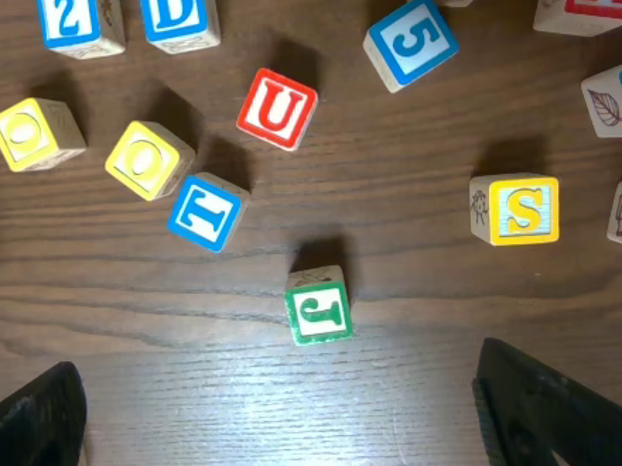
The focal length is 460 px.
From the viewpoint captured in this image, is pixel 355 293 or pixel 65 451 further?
pixel 355 293

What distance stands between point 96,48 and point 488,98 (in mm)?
199

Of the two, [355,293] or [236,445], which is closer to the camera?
[355,293]

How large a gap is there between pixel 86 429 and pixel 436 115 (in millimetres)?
281

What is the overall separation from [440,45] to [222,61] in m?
0.11

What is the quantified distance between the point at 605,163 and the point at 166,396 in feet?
0.89

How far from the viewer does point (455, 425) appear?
27.1cm

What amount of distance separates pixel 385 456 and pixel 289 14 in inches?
9.96

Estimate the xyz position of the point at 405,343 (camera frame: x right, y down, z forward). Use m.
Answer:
(0.051, 0.062, 0.263)

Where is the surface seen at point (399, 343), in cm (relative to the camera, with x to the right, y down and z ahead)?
(4.8, 6.2, 26.3)

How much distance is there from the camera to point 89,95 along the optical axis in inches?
9.52

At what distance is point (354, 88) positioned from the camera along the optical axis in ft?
0.78

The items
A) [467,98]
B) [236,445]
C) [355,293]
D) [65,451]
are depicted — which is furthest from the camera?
[236,445]

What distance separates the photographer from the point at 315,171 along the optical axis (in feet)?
0.81

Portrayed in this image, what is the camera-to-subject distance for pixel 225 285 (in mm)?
260

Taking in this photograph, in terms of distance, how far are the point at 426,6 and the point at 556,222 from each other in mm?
113

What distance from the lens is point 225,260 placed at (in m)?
0.26

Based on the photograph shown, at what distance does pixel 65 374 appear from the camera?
0.283ft

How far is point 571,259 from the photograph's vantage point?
0.25m

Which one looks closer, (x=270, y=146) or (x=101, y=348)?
(x=270, y=146)

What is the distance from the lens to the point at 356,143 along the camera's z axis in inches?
9.57

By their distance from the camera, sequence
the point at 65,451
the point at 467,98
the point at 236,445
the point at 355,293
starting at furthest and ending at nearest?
the point at 236,445 → the point at 355,293 → the point at 467,98 → the point at 65,451

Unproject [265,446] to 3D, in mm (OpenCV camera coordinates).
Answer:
(-28, 130, 278)
